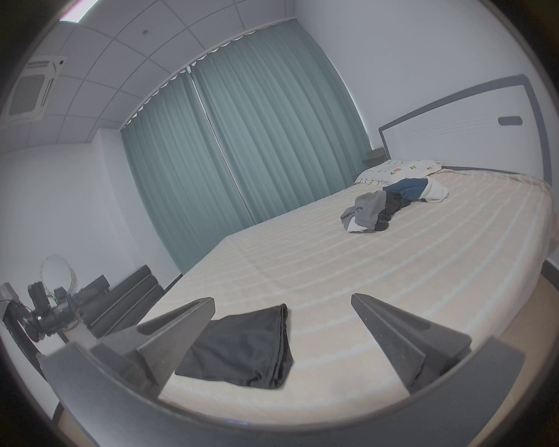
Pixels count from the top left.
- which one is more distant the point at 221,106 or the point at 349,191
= point at 221,106
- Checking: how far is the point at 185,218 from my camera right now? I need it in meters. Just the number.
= 1.93
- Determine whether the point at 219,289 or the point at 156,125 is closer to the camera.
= point at 219,289
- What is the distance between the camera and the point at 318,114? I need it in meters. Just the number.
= 1.47
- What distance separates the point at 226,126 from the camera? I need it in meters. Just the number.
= 1.56
